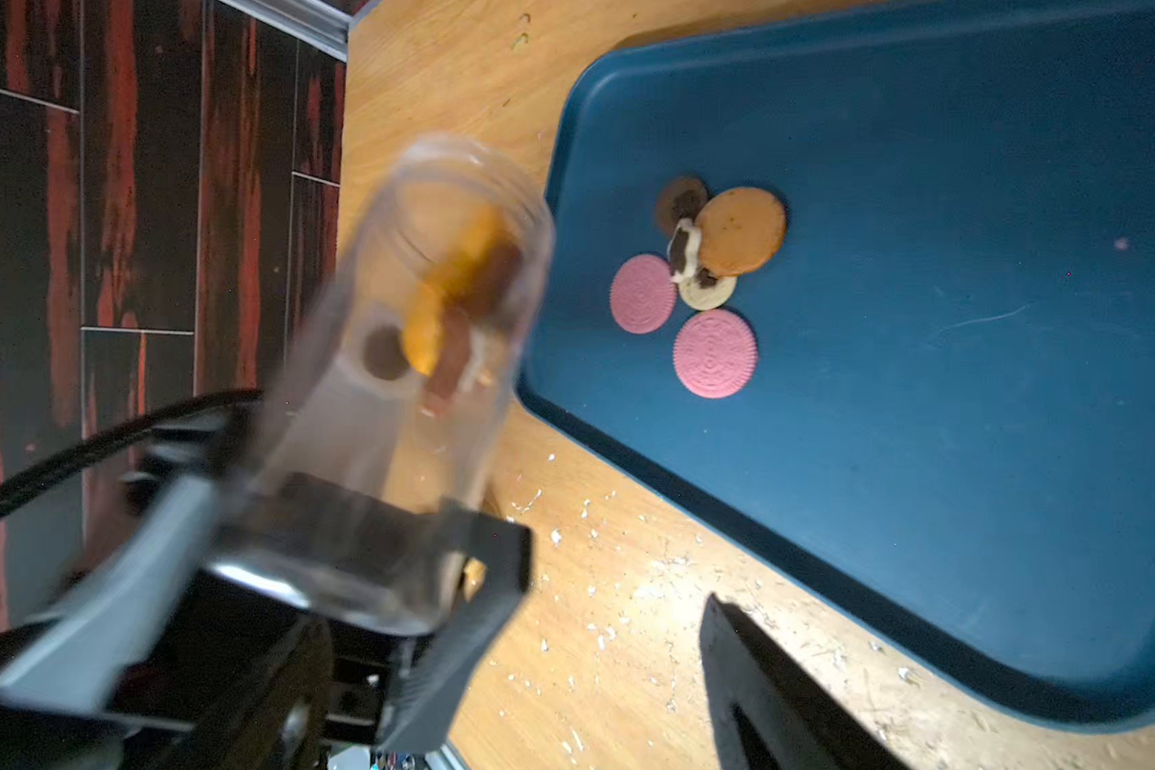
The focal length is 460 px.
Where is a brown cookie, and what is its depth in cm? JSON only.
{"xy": [682, 198], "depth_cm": 24.8}
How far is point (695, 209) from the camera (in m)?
0.241
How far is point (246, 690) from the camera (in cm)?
7.3
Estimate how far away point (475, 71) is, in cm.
39.6
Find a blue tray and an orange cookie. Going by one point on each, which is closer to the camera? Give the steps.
Blue tray: at (927, 459), depth ≈ 17.6 cm
Orange cookie: at (741, 218), depth ≈ 22.0 cm
Depths: 17.6 < 22.0
Closer to the camera: blue tray
